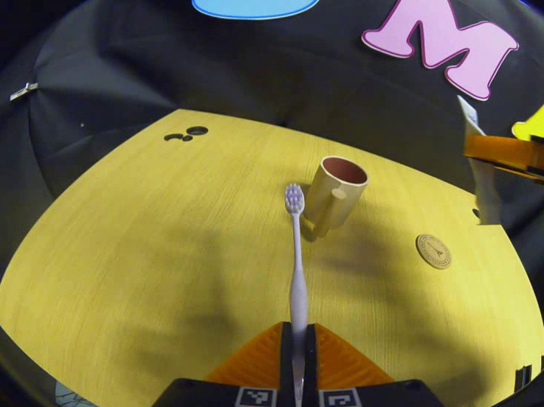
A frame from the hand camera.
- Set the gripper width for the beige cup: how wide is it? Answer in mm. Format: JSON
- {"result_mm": 72}
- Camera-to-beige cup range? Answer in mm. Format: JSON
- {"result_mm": 306}
